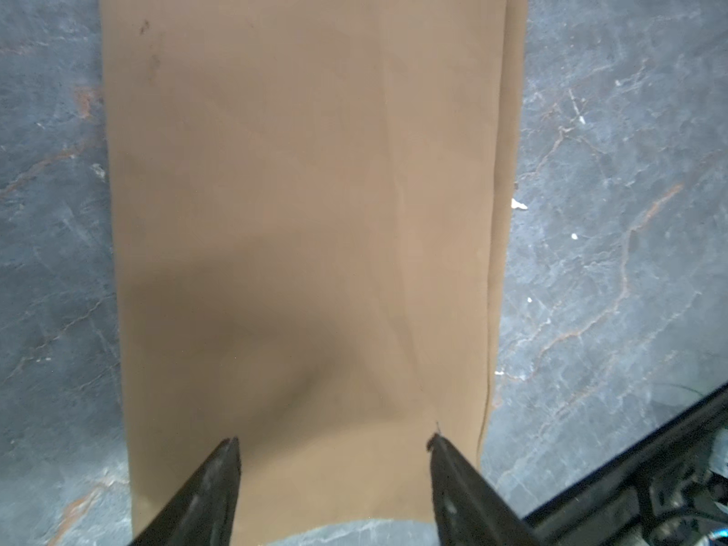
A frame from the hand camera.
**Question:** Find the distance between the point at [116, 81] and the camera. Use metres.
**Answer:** 0.118 metres

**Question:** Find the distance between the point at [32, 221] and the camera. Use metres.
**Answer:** 0.107 metres

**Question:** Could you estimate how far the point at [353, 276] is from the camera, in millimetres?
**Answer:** 152 millimetres

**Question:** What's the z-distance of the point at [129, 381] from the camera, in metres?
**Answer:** 0.119 metres

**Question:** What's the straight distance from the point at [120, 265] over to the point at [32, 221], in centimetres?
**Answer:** 3.4 centimetres

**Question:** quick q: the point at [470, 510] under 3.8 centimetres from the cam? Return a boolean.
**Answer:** false

